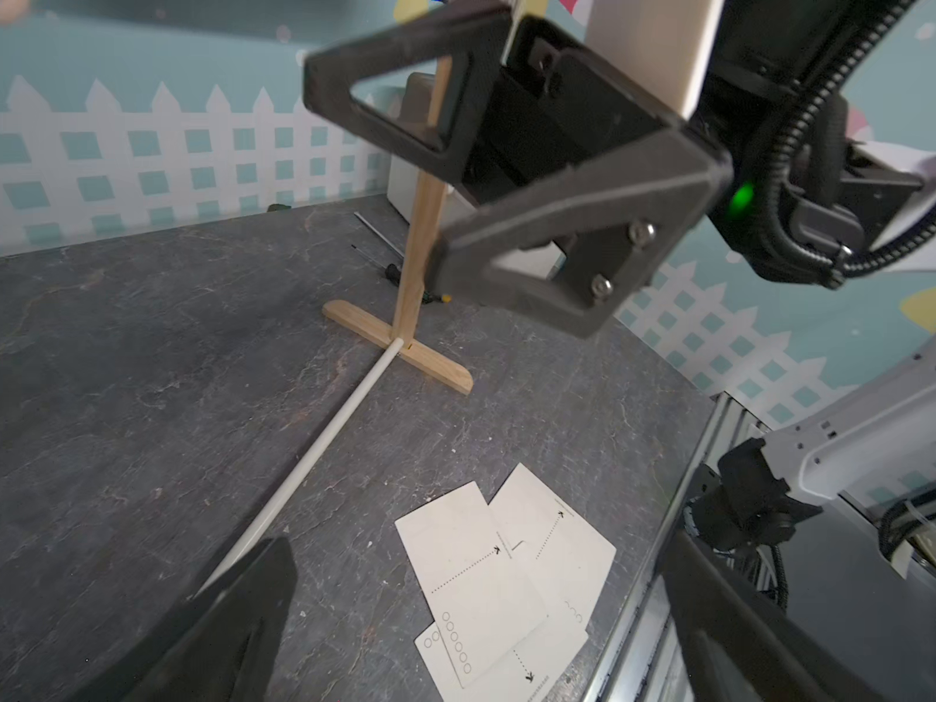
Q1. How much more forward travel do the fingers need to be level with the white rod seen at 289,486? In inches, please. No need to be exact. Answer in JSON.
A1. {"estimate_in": 8}

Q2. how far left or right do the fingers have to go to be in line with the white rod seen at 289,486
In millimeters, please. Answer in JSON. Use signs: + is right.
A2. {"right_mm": -171}

